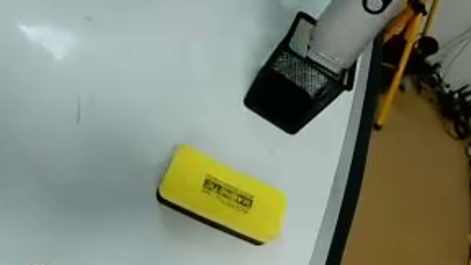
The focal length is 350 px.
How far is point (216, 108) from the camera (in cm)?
36.2
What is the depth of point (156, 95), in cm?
33.8
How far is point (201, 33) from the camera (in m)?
0.41
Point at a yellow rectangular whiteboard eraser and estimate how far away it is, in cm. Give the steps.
Location: (223, 198)
Opposite edges: (168, 171), (280, 224)
Apparent span = √((280 - 168)² + (224 - 171)²) = 124 px
Physical span ≈ 10.6 cm
Depth = focal length × physical span / apparent span = 350 × 10.6 / 124 = 29.9 cm
